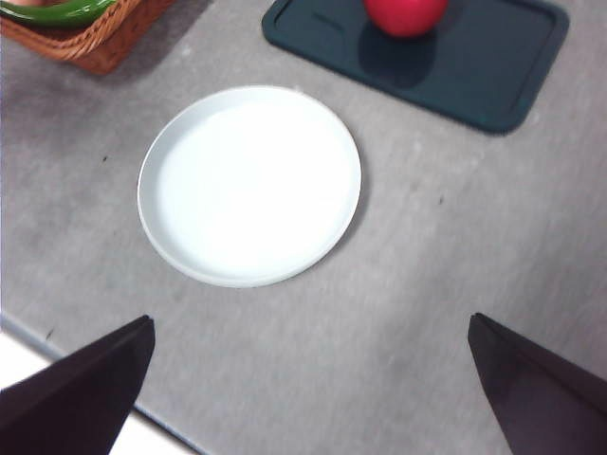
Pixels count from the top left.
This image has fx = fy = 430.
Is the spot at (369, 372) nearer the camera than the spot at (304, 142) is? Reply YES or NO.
YES
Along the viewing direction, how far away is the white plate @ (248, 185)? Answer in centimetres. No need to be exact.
37 cm
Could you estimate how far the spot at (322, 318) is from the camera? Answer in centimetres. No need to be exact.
32 cm
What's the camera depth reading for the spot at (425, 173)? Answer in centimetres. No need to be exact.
37 cm
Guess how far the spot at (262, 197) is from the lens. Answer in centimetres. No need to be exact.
36 cm
